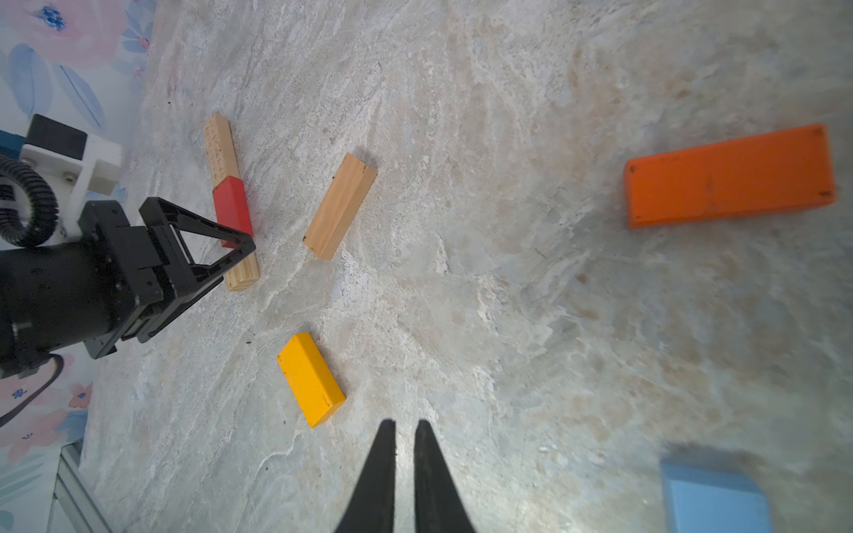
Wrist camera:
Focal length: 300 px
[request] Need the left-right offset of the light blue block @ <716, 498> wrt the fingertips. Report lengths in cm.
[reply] Right: 12.4 centimeters
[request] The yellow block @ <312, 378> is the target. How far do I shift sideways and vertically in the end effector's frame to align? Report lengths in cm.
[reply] Left: 7.3 centimeters; down: 8.2 centimeters
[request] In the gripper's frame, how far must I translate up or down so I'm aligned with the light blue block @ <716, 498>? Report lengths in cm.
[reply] Down: 4.4 centimeters
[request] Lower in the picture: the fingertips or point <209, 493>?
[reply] Point <209, 493>
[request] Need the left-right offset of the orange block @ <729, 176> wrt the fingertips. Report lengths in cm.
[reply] Right: 13.6 centimeters
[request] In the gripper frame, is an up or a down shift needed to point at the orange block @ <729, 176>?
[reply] Up
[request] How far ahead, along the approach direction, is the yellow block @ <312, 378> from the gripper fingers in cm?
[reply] 10.2 centimeters
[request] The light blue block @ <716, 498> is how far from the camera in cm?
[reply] 12.1 centimeters
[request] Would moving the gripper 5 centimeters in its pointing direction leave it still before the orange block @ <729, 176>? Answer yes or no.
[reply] Yes
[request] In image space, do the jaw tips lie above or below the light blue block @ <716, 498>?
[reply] Above
